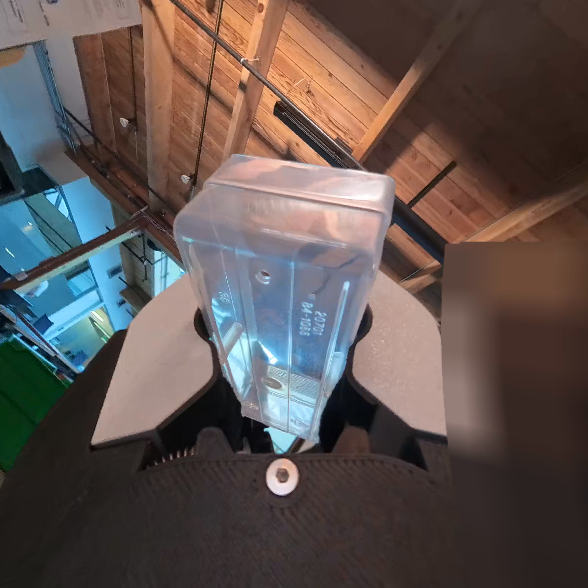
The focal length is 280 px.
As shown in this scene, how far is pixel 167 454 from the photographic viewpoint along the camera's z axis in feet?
0.208

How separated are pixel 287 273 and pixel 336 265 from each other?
13mm

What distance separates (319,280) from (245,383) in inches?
2.93

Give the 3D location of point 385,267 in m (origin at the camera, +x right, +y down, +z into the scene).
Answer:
(1.020, -0.307, 3.131)

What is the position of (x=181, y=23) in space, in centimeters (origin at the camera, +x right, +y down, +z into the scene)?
(-116.4, -279.2, 272.6)

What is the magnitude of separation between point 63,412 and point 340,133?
294.2 centimetres

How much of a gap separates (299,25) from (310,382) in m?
3.057

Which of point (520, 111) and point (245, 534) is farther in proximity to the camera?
point (520, 111)

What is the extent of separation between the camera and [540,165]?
6.397ft

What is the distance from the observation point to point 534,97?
176.9 cm

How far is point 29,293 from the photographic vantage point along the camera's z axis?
4491 mm

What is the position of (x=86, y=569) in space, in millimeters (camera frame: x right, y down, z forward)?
(-30, 40, 40)

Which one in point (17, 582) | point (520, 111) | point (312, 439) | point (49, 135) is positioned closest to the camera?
point (17, 582)

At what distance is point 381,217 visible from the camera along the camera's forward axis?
2.75 inches

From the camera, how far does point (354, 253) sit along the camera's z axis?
63mm

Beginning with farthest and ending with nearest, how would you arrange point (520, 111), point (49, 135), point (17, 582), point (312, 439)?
point (49, 135), point (520, 111), point (312, 439), point (17, 582)

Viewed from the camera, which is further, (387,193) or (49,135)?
(49,135)

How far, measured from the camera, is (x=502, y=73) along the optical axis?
1.778m

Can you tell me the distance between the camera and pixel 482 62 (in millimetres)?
1795

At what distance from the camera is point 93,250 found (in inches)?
168.67

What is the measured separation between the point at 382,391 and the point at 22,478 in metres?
0.077

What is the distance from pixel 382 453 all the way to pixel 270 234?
61 millimetres

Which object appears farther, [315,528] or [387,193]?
[387,193]
